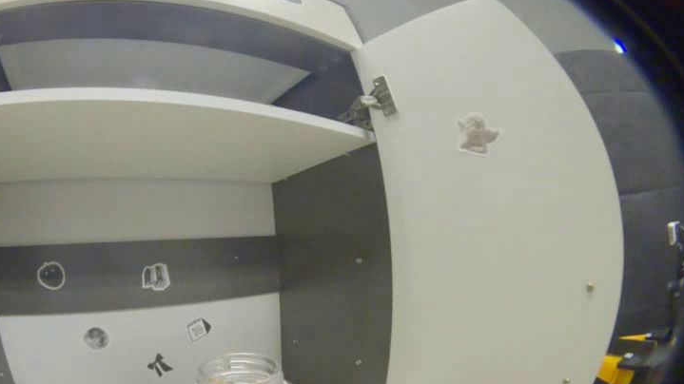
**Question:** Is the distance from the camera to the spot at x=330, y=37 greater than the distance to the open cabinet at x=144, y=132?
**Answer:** yes

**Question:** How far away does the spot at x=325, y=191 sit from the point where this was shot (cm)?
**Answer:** roughly 46.3 cm

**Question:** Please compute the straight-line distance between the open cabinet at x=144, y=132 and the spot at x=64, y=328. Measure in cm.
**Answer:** roughly 33.7 cm

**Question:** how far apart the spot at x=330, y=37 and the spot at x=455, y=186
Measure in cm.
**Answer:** roughly 27.9 cm

